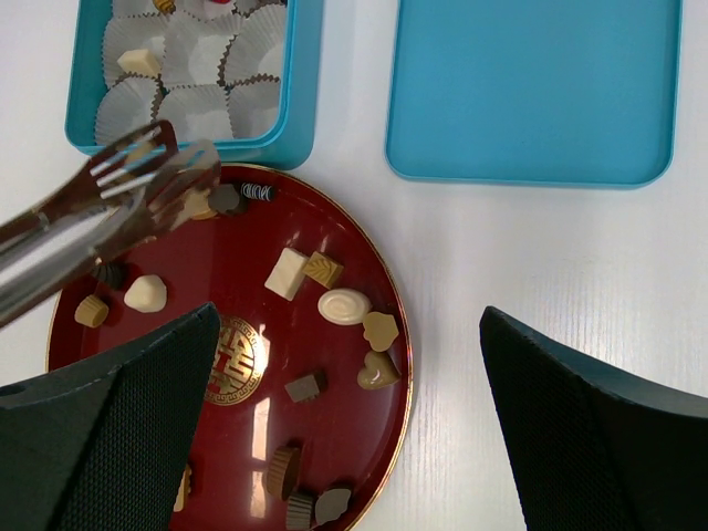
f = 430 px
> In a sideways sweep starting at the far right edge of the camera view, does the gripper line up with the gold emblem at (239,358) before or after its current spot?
After.
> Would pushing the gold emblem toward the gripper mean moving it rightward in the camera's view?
Yes.
